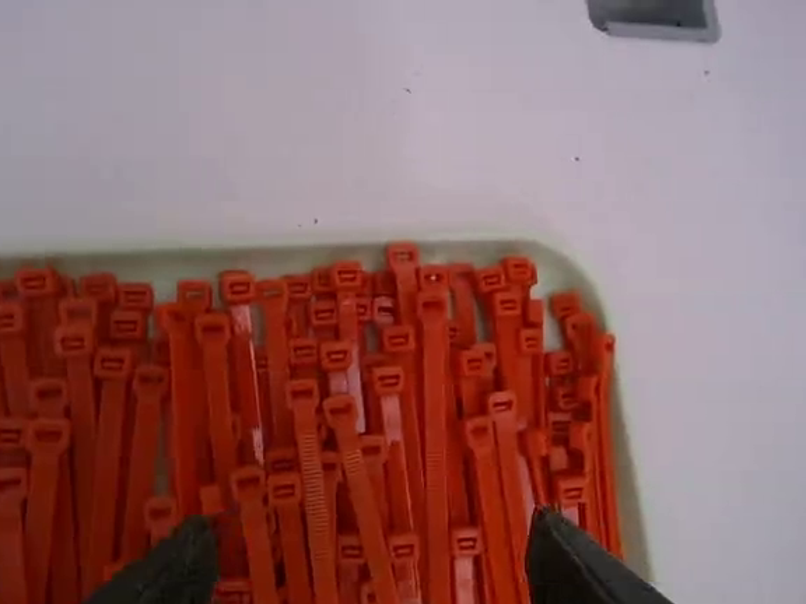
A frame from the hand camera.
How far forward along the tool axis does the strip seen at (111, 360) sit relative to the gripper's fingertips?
Depth-wise, along the approach, the strip seen at (111, 360) lies in front of the fingers by 5.7 cm.

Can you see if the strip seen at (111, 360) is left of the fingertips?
yes

